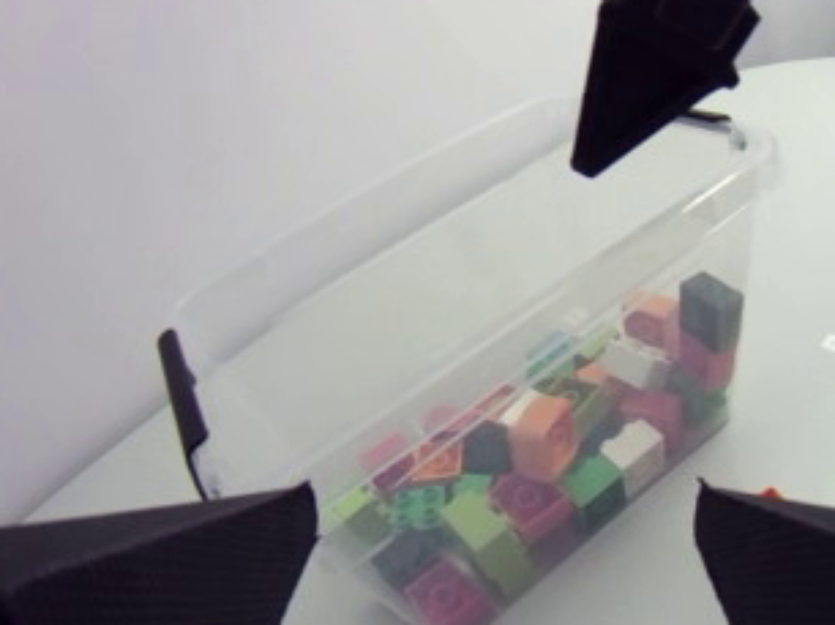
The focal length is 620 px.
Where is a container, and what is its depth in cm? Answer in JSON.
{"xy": [459, 358], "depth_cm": 19.7}
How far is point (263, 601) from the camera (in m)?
0.09
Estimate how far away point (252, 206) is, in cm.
57.1
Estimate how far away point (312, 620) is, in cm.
33.5
